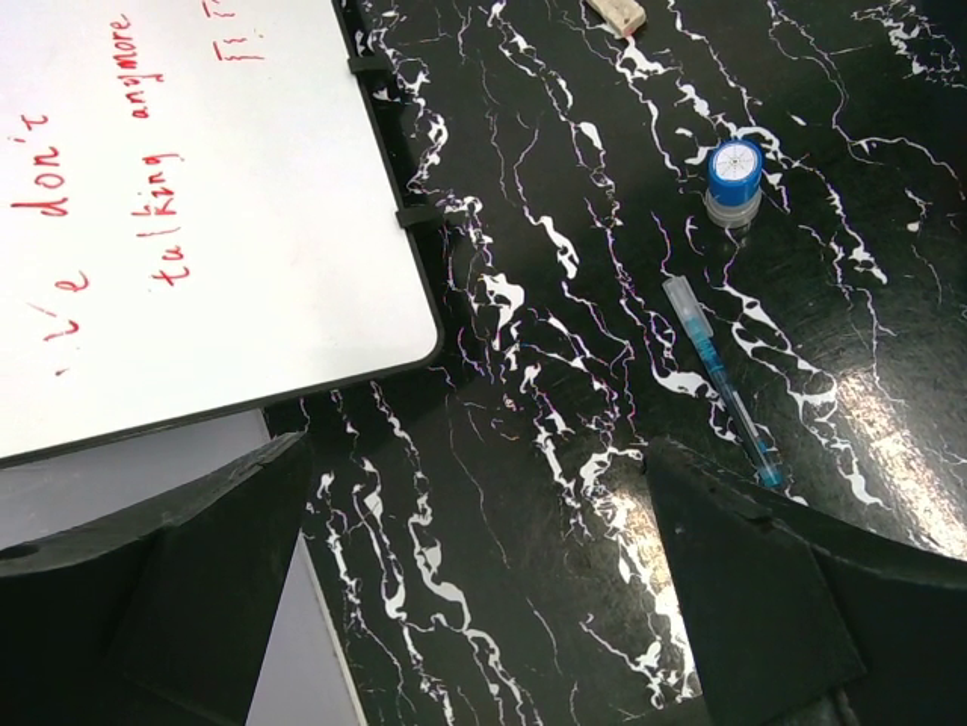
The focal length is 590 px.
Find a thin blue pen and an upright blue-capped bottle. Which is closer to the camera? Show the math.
Thin blue pen: pixel (721, 378), depth ≈ 36.5 cm
Upright blue-capped bottle: pixel (736, 179), depth ≈ 32.0 cm
Comparison: 32.0 < 36.5
Closer: upright blue-capped bottle
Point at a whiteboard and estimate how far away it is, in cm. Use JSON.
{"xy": [182, 227], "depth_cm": 39.9}
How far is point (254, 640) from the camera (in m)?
0.12
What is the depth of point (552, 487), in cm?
40.5
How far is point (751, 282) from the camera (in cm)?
37.1
